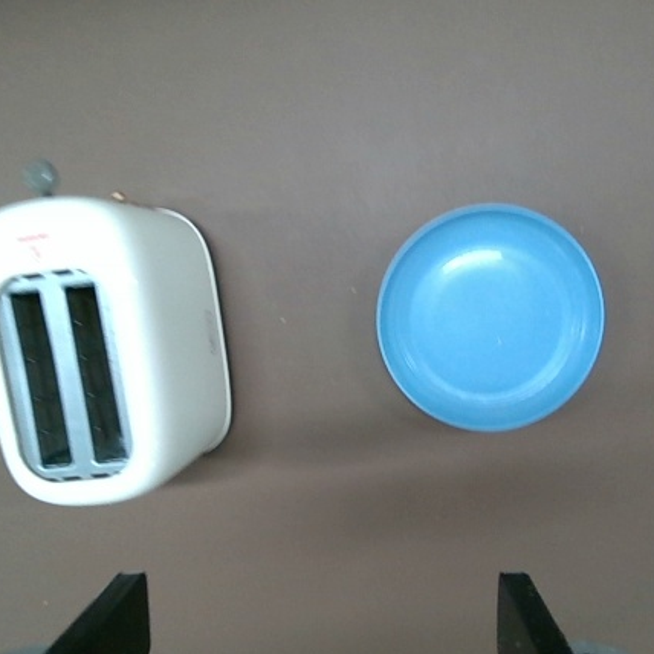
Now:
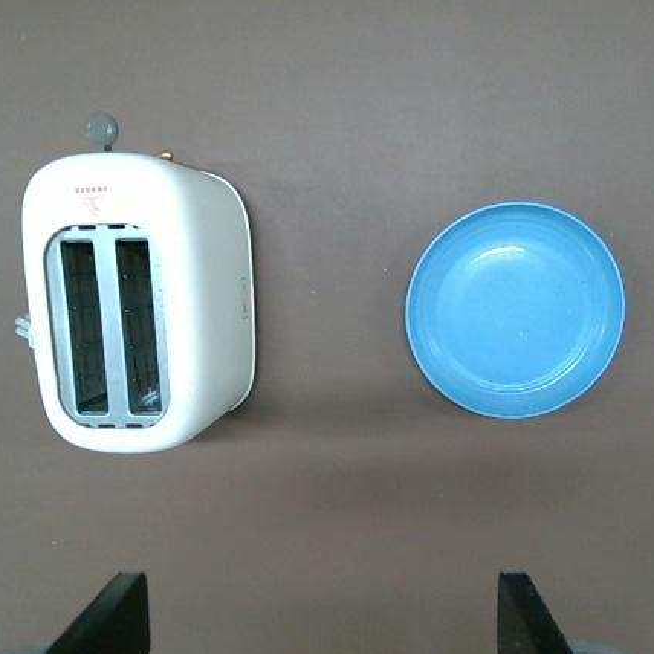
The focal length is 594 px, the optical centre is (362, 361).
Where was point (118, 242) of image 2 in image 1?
[68, 288]
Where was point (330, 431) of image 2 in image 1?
[315, 461]
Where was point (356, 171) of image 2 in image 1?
[314, 193]
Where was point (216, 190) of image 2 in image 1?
[168, 226]
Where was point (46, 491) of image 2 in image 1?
[33, 549]
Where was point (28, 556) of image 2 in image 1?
[20, 619]
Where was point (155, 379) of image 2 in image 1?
[119, 425]
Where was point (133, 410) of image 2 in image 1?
[99, 459]
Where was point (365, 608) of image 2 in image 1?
[371, 643]
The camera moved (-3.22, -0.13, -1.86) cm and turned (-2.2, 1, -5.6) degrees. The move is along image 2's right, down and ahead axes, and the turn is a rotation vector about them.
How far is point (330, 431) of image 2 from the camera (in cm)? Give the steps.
Same point in image 1: (315, 461)
Lens distortion: small
With the camera's turn undone = (315, 461) rotated by (2.2, -1, 5.6) degrees = (296, 432)
Parallax in x = 296 - 330 = -34 px
Pixels from centre = 296 - 362 = -66 px
Depth = (focal length · move right - pixels from centre · move ahead) / parallax = (594 · (-3.22) - (-66) · (-1.86)) / (-34) = (-1912.68 - 122.76) / (-34) = -2035.44 / (-34) = 59.9 cm
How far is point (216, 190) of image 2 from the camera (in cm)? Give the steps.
Same point in image 1: (168, 226)
Lens distortion: small
With the camera's turn undone = (168, 226) rotated by (2.2, -1, 5.6) degrees = (170, 182)
Parallax in x = 170 - 216 = -46 px
Pixels from centre = 170 - 362 = -192 px
Depth = (focal length · move right - pixels from centre · move ahead) / parallax = (594 · (-3.22) - (-192) · (-1.86)) / (-46) = (-1912.68 - 357.12) / (-46) = -2269.8 / (-46) = 49.3 cm
